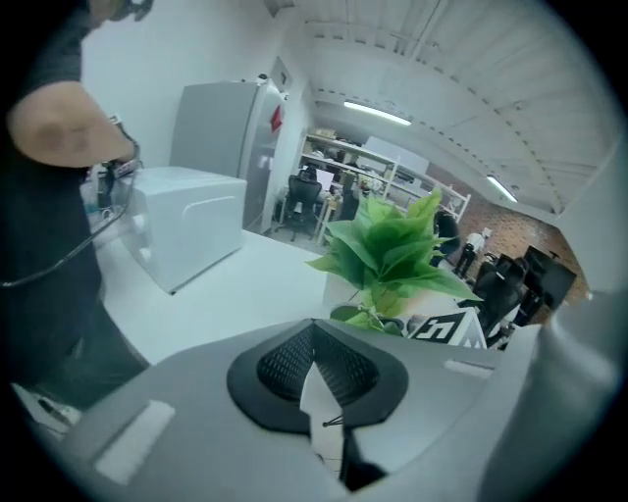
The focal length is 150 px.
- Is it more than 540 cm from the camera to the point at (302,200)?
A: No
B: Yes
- A: No
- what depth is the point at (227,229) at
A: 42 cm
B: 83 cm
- A: 42 cm
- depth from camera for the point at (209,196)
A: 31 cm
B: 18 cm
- A: 31 cm
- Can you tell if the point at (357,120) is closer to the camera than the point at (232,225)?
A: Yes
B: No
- B: No
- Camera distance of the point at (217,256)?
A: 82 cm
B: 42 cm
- B: 42 cm
